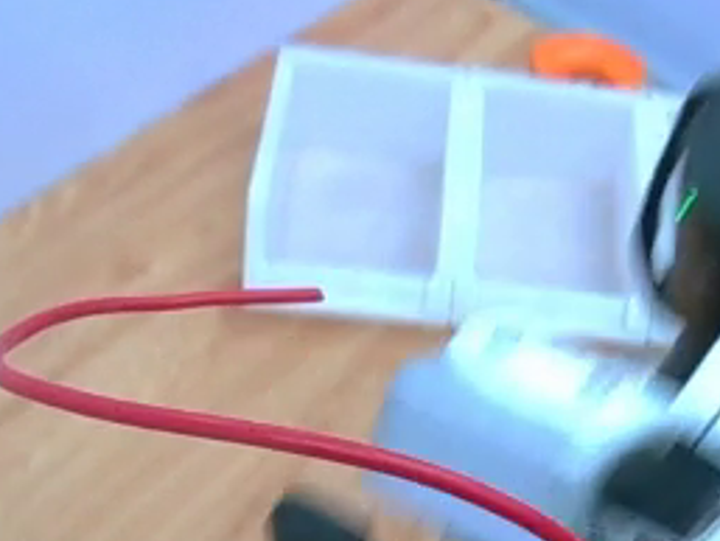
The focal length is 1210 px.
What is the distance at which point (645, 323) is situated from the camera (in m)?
0.730

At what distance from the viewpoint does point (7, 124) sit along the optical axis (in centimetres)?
79.2

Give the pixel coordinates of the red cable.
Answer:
[259, 433]

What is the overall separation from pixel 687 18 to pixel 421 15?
216 millimetres

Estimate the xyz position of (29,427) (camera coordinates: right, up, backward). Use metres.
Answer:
(-0.176, -0.088, -0.714)

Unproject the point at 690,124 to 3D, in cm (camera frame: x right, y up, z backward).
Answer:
(7.4, 3.3, -26.8)

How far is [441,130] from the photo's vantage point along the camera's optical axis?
84.4cm

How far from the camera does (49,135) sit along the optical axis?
82.2cm

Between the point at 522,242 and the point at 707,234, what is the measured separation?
1.880 ft

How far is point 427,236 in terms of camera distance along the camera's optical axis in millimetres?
822

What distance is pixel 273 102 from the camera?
2.592ft

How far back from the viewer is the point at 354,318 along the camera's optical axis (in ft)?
2.457

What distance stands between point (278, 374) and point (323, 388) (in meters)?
0.028

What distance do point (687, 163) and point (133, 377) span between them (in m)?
0.526

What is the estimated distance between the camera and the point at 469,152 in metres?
0.767
